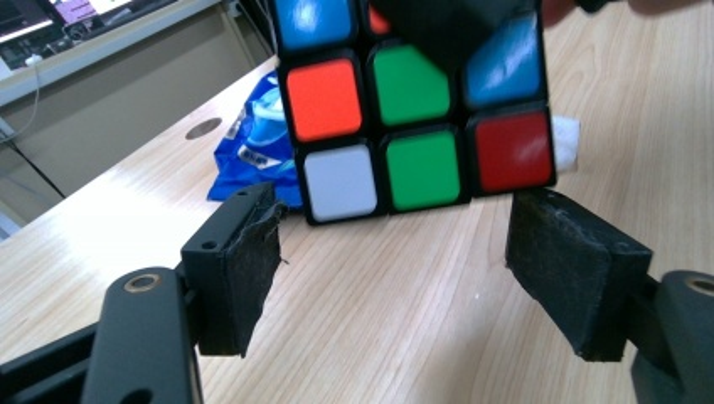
Pixel (347, 278) vs pixel (17, 110): is the first one nearer the camera? Return JSON. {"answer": true}
What's the camera's distance to pixel (489, 290) in cm? No need to be exact. Return JSON. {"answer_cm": 16}
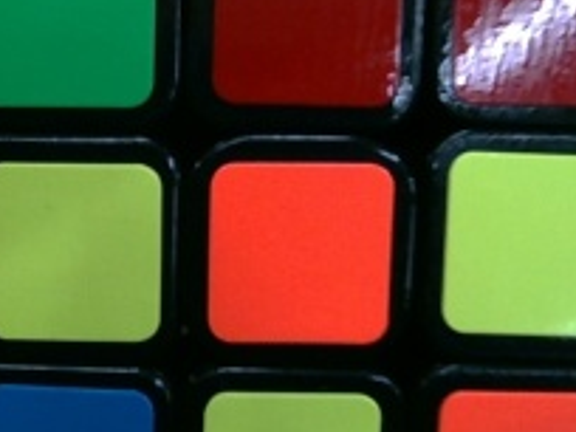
What's the camera's distance to pixel (303, 179) in cm? No need to be exact. Return JSON. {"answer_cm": 7}
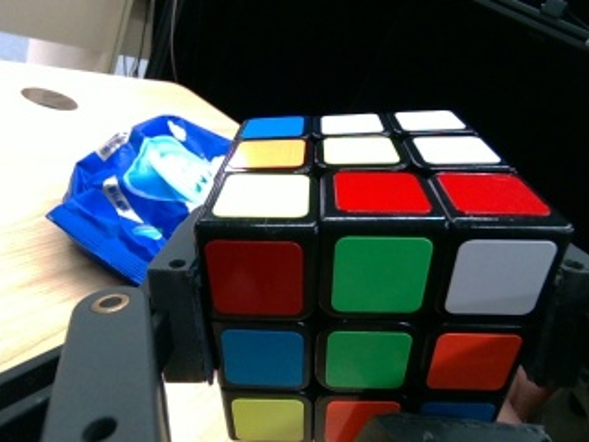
What's the camera's distance to pixel (262, 389) in cm? No need to be exact. Return JSON. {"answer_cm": 8}
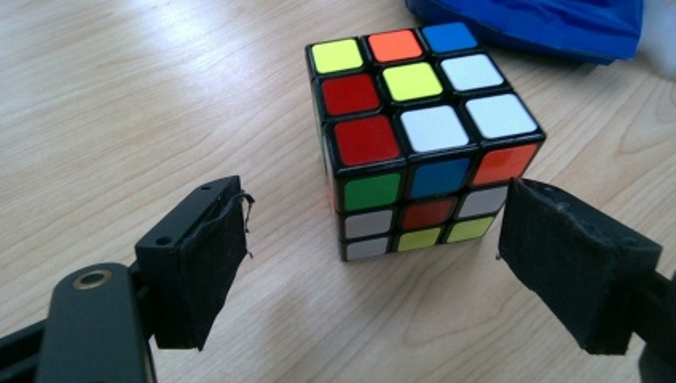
What's the camera's distance to pixel (498, 300) in cm? No need to be exact. Return JSON. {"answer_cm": 12}
